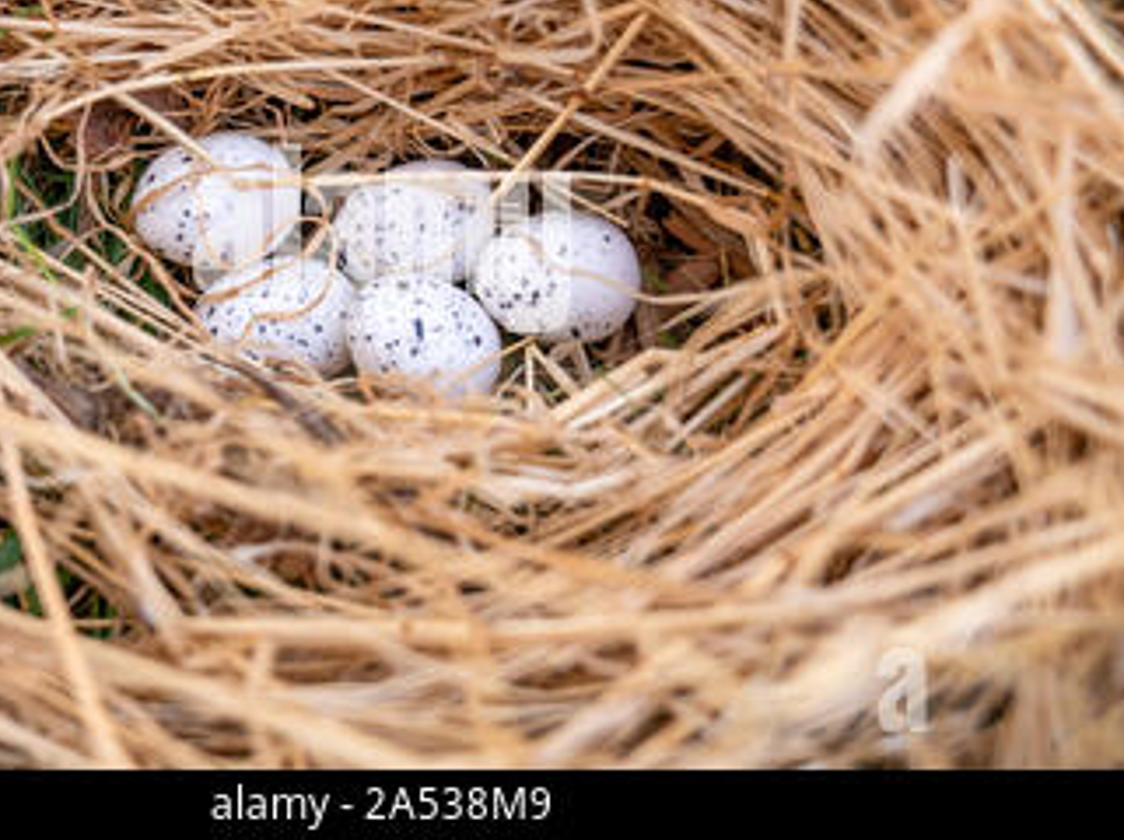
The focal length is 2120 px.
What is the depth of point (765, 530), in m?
0.33
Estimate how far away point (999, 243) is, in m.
0.33
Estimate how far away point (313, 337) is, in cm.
38.3
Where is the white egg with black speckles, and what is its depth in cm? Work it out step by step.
Location: (558, 278)
Edge pixels: (470, 281), (639, 278)
Apparent size = √((639 − 470)² + (281 − 278)²) = 169 px
True size ≈ 3.0 cm
Depth = focal length × true size / apparent size = 2120 × 3.0 / 169 = 37.6 cm
